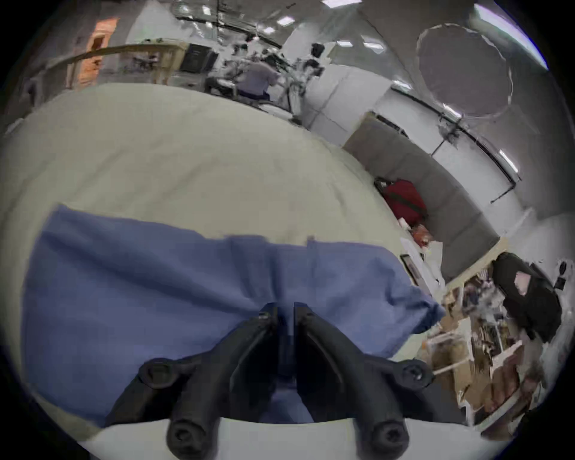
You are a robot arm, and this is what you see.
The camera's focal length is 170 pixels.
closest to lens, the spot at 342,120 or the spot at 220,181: spot at 220,181
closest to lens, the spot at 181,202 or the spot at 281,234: spot at 181,202
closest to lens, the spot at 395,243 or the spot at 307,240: spot at 307,240
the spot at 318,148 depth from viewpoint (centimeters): 72.8
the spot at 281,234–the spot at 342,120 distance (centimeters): 301.6
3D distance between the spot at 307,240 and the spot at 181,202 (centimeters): 17.2
